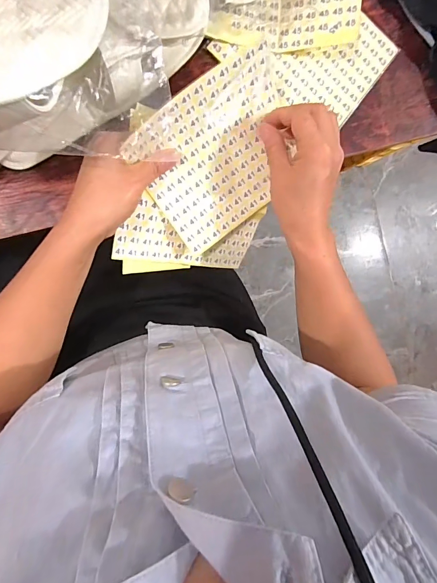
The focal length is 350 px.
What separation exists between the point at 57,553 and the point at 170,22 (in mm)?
410

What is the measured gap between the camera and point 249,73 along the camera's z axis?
0.334 metres

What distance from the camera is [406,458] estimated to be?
0.208m

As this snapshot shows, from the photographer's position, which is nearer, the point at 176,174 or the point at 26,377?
the point at 26,377

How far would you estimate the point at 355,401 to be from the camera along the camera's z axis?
0.260 meters

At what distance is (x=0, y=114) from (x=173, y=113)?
145 mm

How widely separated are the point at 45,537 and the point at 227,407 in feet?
0.396

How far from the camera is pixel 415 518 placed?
0.604 ft

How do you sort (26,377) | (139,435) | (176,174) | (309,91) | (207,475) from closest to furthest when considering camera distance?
(207,475) < (139,435) < (26,377) < (176,174) < (309,91)

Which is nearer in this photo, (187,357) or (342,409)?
(342,409)

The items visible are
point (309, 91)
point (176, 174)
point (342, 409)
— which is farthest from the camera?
point (309, 91)

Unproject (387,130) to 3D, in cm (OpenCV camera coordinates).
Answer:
(20.5, -19.5, 43.0)

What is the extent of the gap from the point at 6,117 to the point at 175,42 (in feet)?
0.664

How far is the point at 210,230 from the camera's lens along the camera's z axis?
0.399m

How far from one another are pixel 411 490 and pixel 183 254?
12.16 inches

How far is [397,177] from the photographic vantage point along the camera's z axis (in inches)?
45.12

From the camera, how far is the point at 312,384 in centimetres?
26.4

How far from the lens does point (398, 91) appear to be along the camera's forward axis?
426 mm

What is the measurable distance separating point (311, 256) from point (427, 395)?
0.172 metres

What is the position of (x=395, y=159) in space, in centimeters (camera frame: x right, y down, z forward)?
(57.2, -42.7, 115.1)

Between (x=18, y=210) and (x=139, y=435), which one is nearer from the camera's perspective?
(x=139, y=435)

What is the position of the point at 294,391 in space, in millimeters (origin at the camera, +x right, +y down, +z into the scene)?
(55, 72, 257)

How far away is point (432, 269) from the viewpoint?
3.960ft
